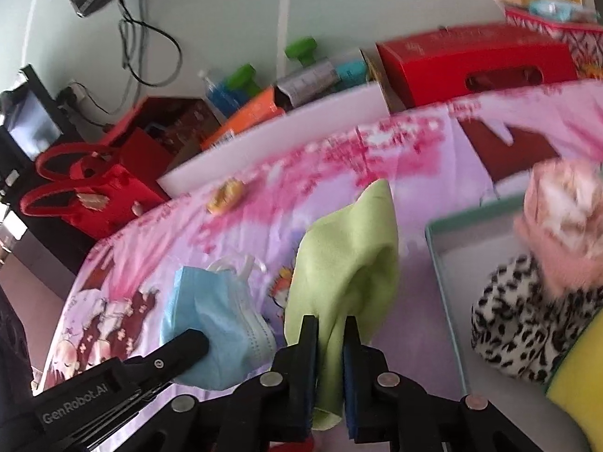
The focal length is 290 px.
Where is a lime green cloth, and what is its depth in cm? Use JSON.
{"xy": [347, 257], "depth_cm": 11.6}
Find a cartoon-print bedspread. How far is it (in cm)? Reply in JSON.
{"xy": [448, 158], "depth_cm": 23.8}
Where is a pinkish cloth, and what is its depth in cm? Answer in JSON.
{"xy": [565, 227], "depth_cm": 8.7}
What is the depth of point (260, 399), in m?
0.069
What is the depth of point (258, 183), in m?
0.340
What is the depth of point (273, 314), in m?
0.183
